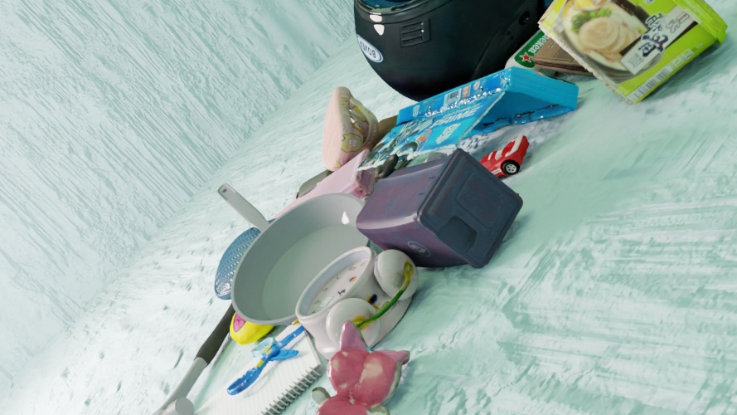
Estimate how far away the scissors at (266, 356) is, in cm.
86.0
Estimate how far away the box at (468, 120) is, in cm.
88.2
